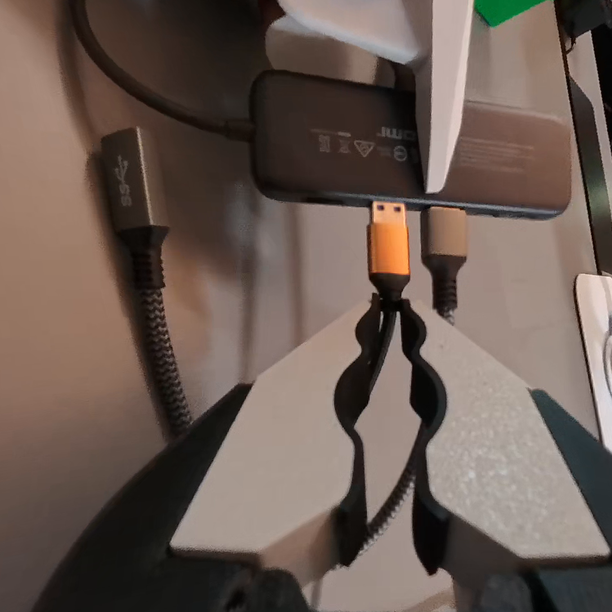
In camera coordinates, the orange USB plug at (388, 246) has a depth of 0.14 m.
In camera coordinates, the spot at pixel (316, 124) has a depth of 0.15 m.
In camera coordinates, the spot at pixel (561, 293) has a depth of 0.40 m.
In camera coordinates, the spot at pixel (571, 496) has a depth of 0.06 m.
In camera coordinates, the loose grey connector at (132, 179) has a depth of 0.15 m.
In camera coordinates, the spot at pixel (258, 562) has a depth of 0.06 m.
